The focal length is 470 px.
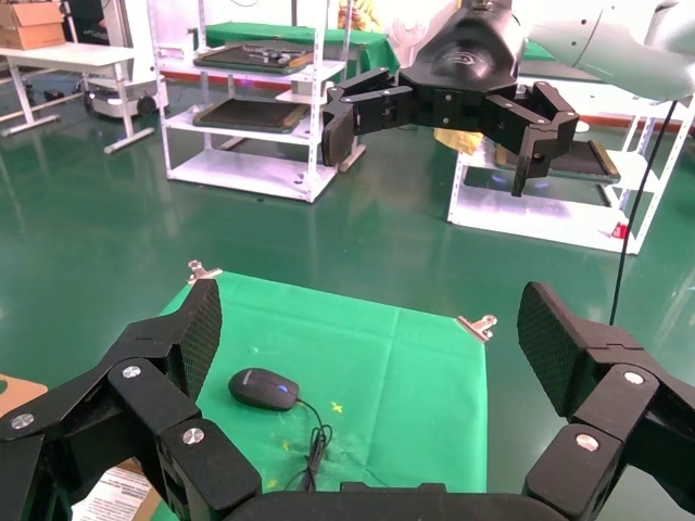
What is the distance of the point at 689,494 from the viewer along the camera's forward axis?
0.10 m

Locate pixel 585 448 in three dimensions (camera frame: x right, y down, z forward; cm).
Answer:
(4.1, 3.3, 8.2)

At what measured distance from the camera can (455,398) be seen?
28.32 inches

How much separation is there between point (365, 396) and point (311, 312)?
0.21 metres

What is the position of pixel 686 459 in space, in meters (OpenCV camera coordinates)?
(0.069, 0.040, 0.095)

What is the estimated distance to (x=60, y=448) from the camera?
92 millimetres

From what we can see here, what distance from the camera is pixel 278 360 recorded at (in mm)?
761

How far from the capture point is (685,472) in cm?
9.6

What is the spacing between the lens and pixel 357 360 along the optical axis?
2.534 ft

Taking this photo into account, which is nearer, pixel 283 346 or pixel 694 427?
pixel 694 427

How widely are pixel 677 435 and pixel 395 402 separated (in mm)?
637

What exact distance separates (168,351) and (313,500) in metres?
0.06

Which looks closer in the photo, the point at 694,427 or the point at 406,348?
the point at 694,427

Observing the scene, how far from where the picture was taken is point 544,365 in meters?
0.14

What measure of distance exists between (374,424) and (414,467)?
0.08 m

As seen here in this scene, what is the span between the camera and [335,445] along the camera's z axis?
63.8 centimetres

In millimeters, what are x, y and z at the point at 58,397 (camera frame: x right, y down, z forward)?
(-61, 29, 98)

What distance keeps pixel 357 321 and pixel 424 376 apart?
16.1 cm

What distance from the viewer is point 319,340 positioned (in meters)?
0.81

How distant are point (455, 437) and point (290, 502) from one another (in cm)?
65.0

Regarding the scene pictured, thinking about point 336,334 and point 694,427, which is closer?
point 694,427
